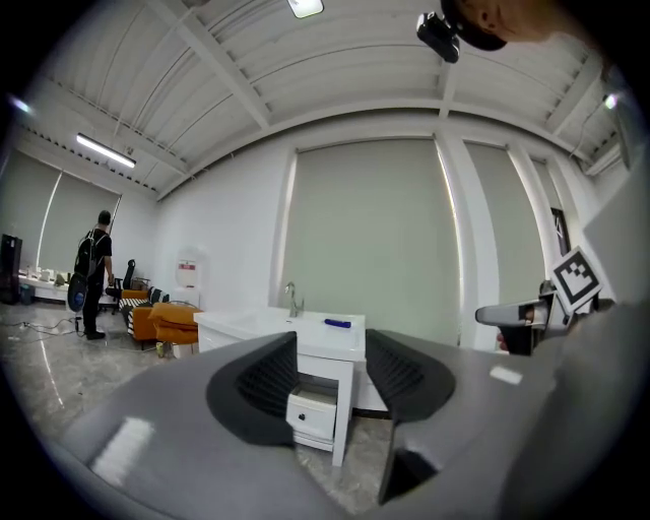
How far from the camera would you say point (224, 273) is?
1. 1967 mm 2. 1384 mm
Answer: 2. 1384 mm
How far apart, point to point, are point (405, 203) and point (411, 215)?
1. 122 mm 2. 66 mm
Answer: 1. 122 mm
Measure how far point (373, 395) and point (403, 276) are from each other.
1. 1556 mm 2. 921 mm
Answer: 2. 921 mm
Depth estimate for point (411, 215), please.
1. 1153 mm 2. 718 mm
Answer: 1. 1153 mm
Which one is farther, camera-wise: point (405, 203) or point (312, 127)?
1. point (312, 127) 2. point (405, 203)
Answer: 1. point (312, 127)
